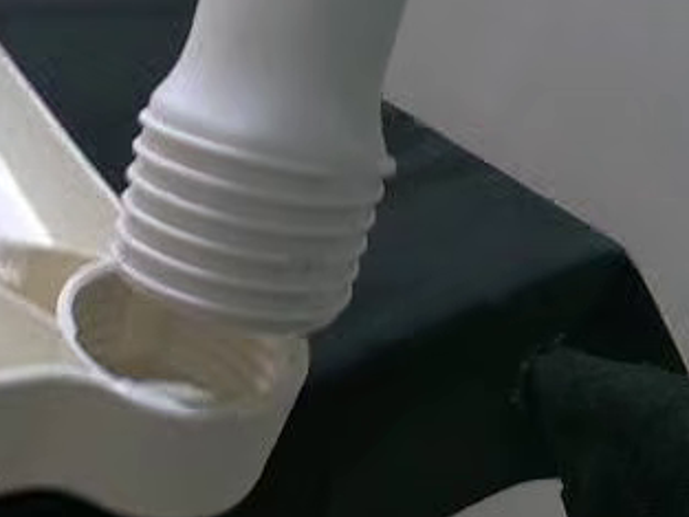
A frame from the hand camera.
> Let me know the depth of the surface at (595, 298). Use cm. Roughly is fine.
39
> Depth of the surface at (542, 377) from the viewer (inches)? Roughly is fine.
4
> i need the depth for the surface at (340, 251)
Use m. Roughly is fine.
0.18
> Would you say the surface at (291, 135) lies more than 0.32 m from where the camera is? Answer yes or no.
no
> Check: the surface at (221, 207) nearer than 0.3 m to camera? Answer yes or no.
yes
